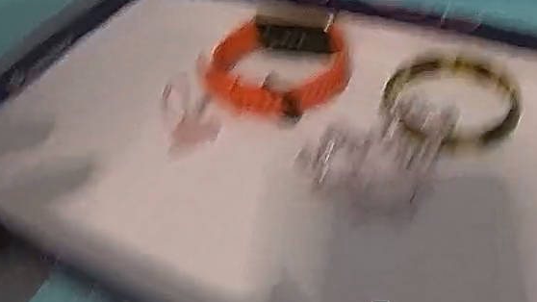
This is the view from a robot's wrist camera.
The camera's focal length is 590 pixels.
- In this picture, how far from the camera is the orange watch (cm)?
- 25.6 cm.
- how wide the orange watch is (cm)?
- 7.1 cm.
